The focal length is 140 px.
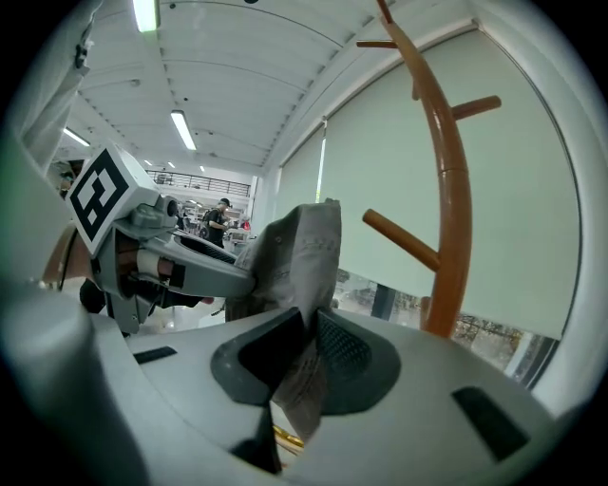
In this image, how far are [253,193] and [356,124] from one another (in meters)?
3.447

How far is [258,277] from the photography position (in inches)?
5.03

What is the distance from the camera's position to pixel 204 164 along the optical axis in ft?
9.364

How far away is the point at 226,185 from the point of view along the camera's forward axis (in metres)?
3.804

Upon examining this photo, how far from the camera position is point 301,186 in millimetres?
1891

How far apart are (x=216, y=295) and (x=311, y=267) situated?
8.3cm

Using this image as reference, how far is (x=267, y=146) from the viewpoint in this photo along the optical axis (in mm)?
2695

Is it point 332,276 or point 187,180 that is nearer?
point 332,276

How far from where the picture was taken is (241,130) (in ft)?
6.964

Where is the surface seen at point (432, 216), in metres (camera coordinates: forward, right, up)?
(0.530, 0.572, 0.099)

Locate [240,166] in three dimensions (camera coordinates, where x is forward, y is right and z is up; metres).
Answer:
(3.289, -1.710, 1.856)

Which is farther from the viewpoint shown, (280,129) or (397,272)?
(280,129)

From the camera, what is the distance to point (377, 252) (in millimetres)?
796

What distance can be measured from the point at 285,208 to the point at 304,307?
2398 mm

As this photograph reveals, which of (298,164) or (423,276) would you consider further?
(298,164)

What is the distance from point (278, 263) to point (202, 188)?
15.908ft

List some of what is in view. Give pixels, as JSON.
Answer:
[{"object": "cloth", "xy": [294, 255]}, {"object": "stand", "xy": [446, 189]}]

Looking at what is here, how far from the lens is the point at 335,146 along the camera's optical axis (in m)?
1.258
